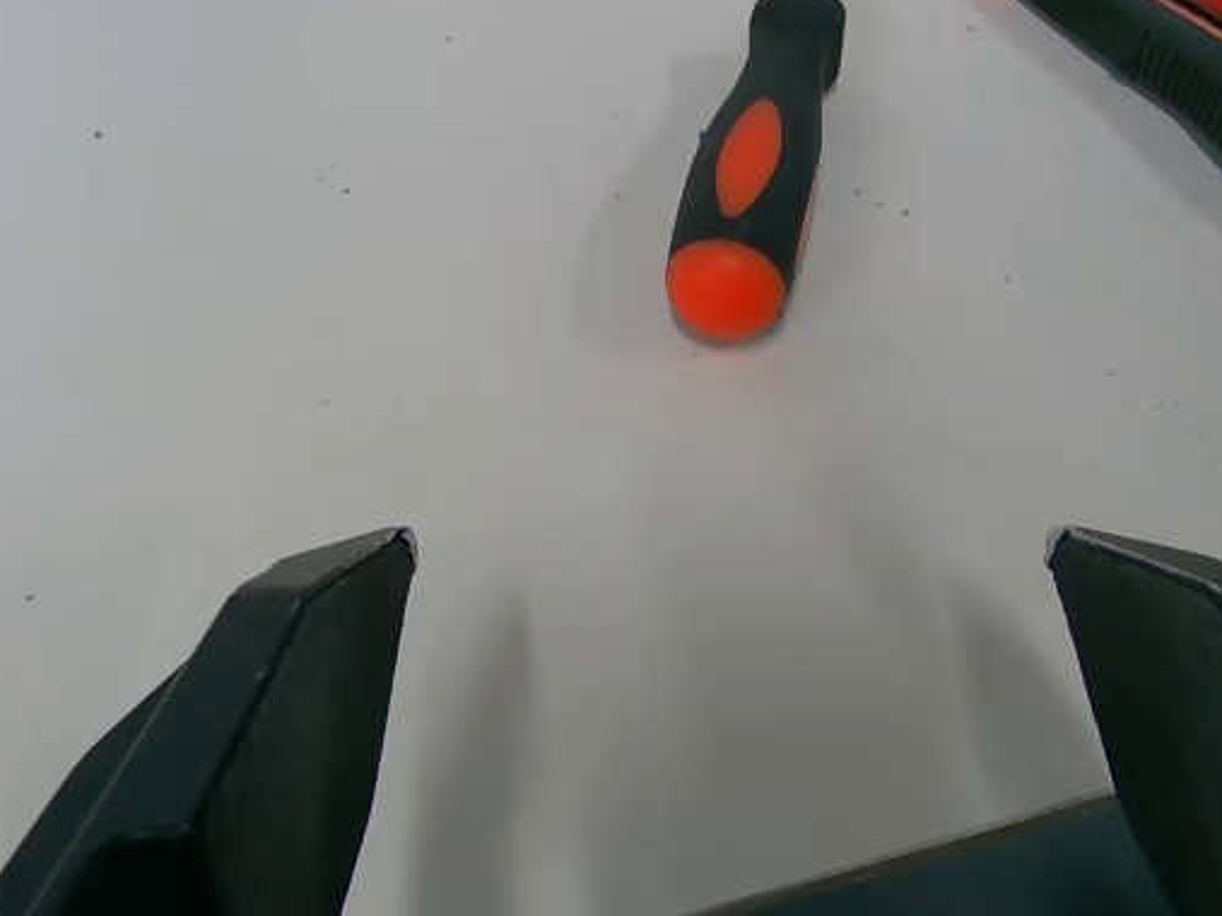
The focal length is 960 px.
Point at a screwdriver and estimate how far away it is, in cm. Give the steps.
Pixel: (753, 174)
Edge pixels: (709, 122), (820, 147)
Apparent span = sqrt((820 - 709)^2 + (147 - 122)^2) = 114 px
Actual span ≈ 2.2 cm
Distance from the camera = focal length * actual span / apparent span = 960 * 2.2 / 114 = 18.5 cm
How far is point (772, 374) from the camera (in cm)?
17.2
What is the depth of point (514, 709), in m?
0.147
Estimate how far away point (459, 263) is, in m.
0.190
